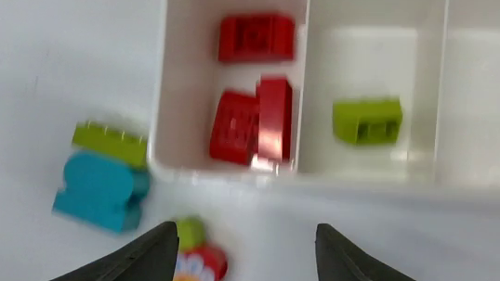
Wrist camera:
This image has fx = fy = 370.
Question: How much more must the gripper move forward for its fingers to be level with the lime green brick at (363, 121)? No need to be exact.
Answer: 5 in

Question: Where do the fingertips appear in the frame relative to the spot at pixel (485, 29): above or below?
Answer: below

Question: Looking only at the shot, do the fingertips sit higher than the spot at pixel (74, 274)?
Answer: yes

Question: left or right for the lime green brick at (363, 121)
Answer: right

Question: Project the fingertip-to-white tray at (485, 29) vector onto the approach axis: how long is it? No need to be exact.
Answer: 8 in

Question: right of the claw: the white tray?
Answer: yes

